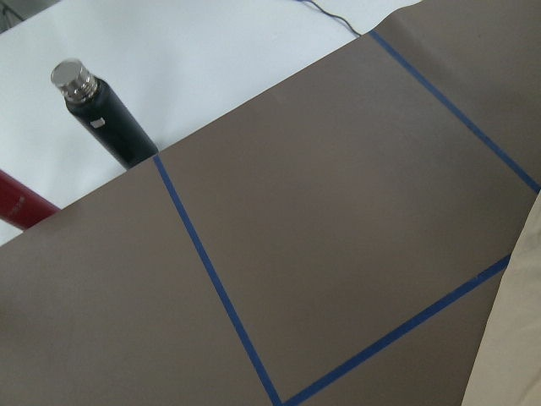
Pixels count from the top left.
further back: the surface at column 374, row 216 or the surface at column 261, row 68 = surface at column 261, row 68
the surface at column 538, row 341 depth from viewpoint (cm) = 41.5
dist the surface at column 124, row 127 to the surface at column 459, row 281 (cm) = 53.3
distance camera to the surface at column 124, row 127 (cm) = 63.4
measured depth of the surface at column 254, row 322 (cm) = 48.2
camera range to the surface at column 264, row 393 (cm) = 44.6
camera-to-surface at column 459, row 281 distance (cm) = 45.9
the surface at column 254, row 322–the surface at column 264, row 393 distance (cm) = 8.0
